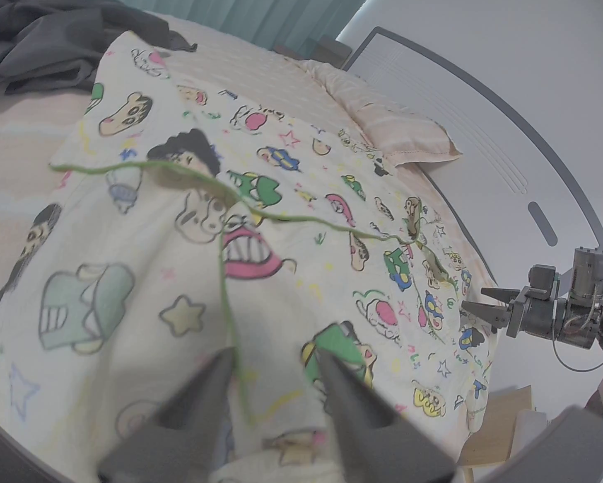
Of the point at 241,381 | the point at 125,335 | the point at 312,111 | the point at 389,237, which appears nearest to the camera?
the point at 125,335

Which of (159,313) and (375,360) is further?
(375,360)

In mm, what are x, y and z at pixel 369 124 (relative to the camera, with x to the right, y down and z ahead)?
(203, -336, 569)

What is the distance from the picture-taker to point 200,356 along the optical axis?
0.261 ft

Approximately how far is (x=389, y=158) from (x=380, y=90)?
0.663 m

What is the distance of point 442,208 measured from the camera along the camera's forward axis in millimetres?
711

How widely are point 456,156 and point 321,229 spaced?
0.816m

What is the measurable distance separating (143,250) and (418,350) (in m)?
0.238

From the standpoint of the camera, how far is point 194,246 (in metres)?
0.110

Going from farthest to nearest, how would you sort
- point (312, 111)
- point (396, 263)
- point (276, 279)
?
point (312, 111) > point (396, 263) > point (276, 279)

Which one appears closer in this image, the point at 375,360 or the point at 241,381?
the point at 241,381

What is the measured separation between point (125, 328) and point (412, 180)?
2.456 ft

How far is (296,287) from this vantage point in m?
0.131

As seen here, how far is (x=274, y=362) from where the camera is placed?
0.316 feet

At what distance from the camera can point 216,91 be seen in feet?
0.777

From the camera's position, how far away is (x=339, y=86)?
26.10 inches

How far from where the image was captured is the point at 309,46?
119.0 cm

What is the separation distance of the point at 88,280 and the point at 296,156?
0.224 m

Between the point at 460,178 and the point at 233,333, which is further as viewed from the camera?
the point at 460,178

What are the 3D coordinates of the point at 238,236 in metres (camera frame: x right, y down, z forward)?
(-0.039, -0.003, 0.127)

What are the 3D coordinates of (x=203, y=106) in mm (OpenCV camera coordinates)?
(-106, -152, 200)

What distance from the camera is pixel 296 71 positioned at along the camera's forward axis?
67.8cm

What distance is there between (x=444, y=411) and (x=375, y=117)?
0.672 m
